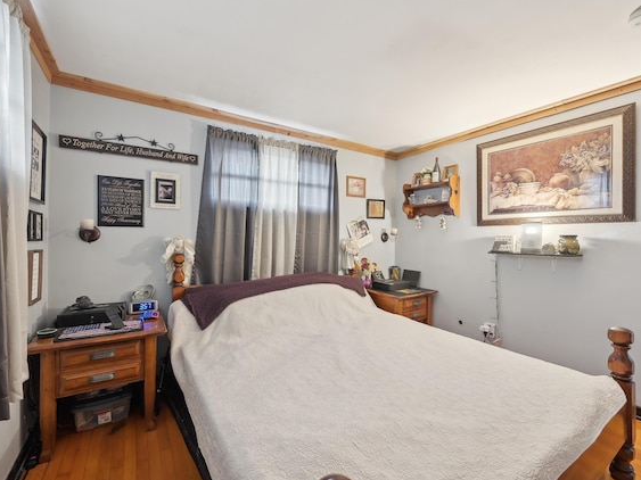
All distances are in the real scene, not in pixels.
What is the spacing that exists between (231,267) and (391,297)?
1.62 m

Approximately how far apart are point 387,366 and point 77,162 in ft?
8.14

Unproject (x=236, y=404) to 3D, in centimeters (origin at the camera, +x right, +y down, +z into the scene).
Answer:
(-36, 69, 122)

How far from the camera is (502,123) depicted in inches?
108

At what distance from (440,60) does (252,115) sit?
155 cm

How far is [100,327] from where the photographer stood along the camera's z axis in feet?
5.90

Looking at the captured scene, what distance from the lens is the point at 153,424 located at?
6.06 ft

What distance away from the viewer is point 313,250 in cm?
303

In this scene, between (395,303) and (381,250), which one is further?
(381,250)

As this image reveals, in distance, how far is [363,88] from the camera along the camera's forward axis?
2.12 m

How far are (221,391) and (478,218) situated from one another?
2.74 meters

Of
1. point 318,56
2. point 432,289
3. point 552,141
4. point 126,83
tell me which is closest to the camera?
point 318,56

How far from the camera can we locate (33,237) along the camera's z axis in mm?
1637

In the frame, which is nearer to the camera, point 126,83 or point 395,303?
point 126,83

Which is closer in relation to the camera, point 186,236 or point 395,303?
point 186,236

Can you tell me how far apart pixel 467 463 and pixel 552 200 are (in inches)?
92.2

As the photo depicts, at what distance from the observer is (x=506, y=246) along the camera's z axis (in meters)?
2.70

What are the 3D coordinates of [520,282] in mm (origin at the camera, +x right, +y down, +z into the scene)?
(1774, 381, 2673)

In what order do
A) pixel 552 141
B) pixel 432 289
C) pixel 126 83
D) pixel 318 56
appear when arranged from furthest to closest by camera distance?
pixel 432 289 > pixel 552 141 > pixel 126 83 > pixel 318 56

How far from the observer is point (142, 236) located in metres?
2.27

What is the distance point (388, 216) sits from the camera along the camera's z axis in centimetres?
374

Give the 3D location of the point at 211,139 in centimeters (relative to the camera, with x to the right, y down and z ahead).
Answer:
(-94, -86, 248)

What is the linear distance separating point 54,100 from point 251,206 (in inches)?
60.5
